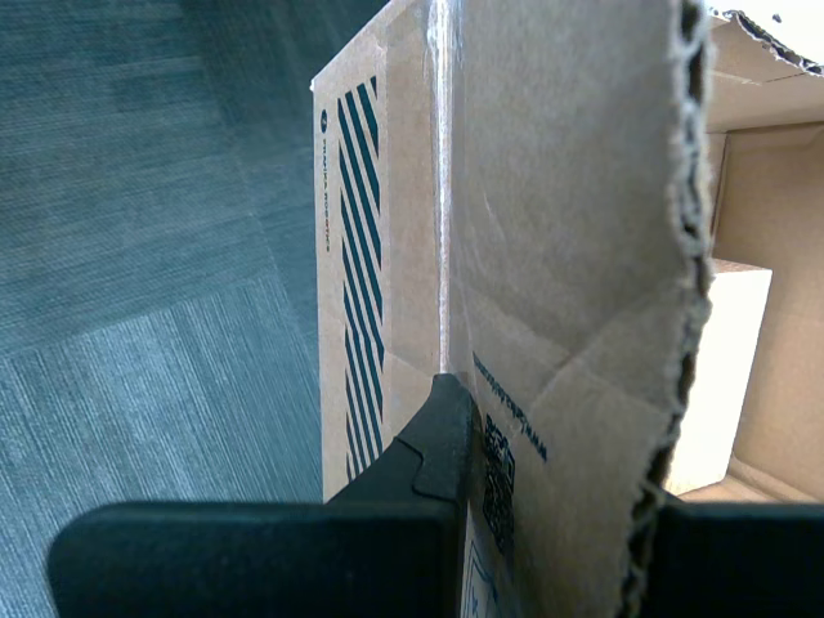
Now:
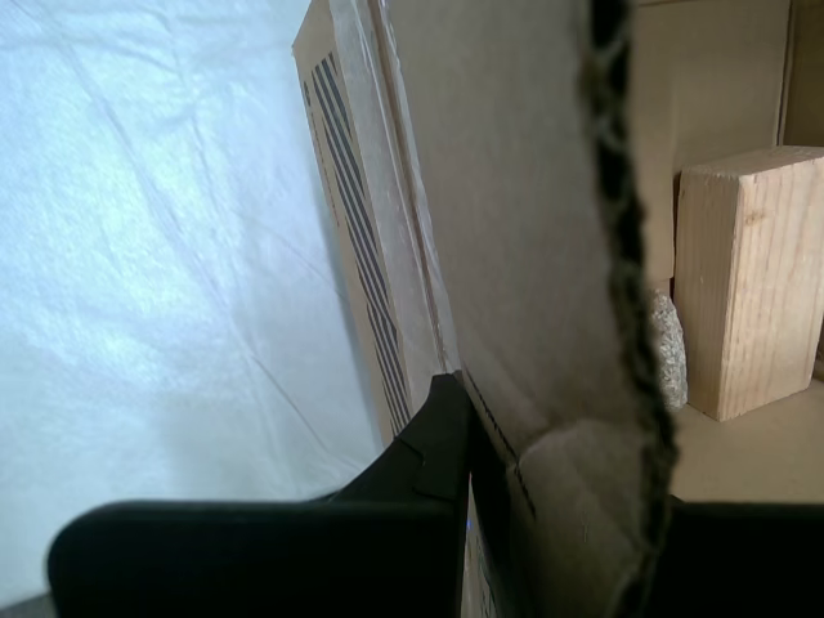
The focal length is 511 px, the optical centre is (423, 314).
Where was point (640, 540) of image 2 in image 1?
on the gripper
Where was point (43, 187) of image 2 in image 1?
out of view
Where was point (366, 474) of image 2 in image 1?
on the gripper
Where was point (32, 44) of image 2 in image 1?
out of view
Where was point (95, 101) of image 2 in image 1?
out of view
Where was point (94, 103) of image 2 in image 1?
out of view
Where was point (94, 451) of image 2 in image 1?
out of view
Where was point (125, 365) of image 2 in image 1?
out of view
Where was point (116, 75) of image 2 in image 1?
out of view
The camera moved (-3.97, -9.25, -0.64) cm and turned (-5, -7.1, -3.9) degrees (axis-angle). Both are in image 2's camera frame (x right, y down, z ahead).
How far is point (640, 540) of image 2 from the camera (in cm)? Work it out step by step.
In image 1: it moves with the camera, so can't triangulate
Depth by eye ≈ 4.2 cm
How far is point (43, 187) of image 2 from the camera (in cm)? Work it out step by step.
In image 1: out of view, so can't triangulate
Depth by eye ≈ 20.0 cm
